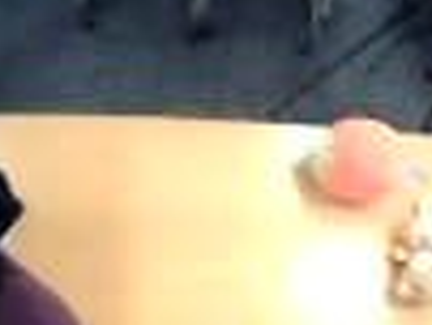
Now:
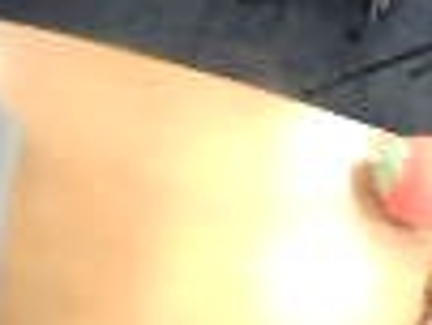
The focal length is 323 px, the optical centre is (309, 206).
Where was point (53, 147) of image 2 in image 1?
[41, 206]
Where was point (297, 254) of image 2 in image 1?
[257, 249]
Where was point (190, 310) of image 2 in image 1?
[174, 313]
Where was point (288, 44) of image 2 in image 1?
[245, 74]
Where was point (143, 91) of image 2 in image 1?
[102, 146]
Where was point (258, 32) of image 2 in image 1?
[215, 69]
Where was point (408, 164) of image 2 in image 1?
[335, 147]
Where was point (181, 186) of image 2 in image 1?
[147, 213]
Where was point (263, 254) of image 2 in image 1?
[227, 255]
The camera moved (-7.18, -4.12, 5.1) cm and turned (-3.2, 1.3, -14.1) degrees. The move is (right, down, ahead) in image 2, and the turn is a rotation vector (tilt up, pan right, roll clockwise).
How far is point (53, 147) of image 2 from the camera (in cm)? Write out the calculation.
Match in image 1: (41, 206)
Lens distortion: too large to triangulate
Depth by eye ≈ 26.5 cm
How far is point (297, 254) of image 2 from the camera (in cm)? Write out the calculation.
Match in image 1: (257, 249)
Lens distortion: small
Without the rotation = (257, 249) rotated by (3.2, -1.3, 14.1) degrees = (243, 216)
Shift in x = 243 - 297 = -54 px
Pixels from centre = 243 - 309 = -66 px
Depth = (focal length × move right - pixels from centre × move ahead) / shift = (323 × (-7.18) - (-66) × 5.1) / (-54) = (-2319.14 - (-336.6)) / (-54) = -1982.54 / (-54) = 36.7 cm
